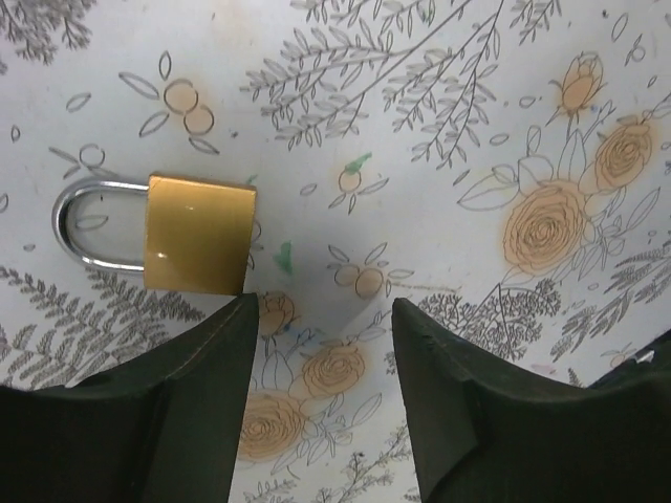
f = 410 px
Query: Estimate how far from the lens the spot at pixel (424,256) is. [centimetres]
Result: I'd say 16 cm.
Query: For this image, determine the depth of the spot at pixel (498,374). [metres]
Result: The depth is 0.08 m.
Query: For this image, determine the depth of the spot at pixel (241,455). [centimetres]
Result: It's roughly 18 cm from the lens.
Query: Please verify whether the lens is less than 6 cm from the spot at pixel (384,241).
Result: No.
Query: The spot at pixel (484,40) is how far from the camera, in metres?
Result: Somewhere near 0.13 m.
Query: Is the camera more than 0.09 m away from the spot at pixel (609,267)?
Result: Yes.
